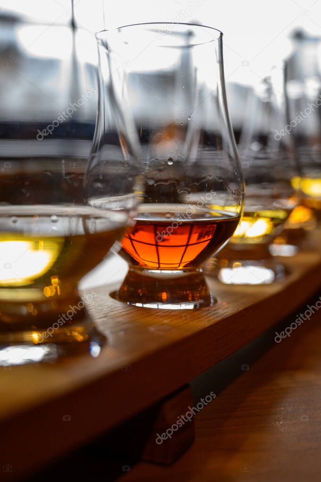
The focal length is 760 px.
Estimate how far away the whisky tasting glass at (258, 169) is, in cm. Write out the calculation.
Edge pixels: (269, 79), (245, 285)
Actual size ≈ 10.5 cm
Size in pixels = √((269 - 245)² + (285 - 79)²) = 207 px
Distance = focal length × actual size / size in pixels = 760 × 10.5 / 207 = 38.6 cm
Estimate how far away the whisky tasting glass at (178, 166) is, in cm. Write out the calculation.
Edge pixels: (165, 23), (181, 308)
Actual size ≈ 10.7 cm
Size in pixels = √((181 - 165)² + (308 - 23)²) = 285 px
Distance = focal length × actual size / size in pixels = 760 × 10.7 / 285 = 28.5 cm
